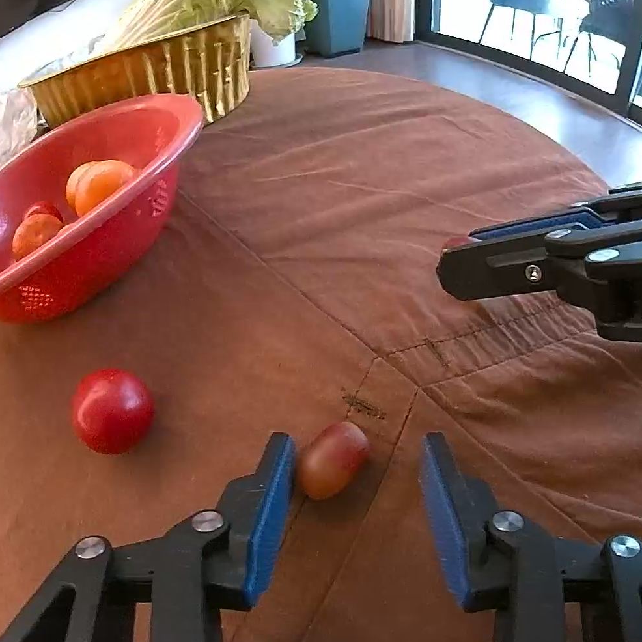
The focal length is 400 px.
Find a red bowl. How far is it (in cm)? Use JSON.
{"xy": [92, 238], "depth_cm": 13.4}
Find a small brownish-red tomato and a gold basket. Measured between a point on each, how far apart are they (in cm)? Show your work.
Small brownish-red tomato: pixel (337, 453), depth ≈ 11.6 cm
Gold basket: pixel (204, 62), depth ≈ 24.4 cm
Offset across the image ≈ 27.9 cm
Depth offset = 24.4 - 11.6 = 12.8 cm
Distance = √(offset across the image² + depth offset²) = √(27.9² + 12.8²) = 30.7 cm
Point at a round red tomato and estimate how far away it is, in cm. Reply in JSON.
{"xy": [113, 409], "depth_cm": 11.6}
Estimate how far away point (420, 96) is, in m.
0.312
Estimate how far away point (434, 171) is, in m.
0.229
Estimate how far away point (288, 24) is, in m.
0.243
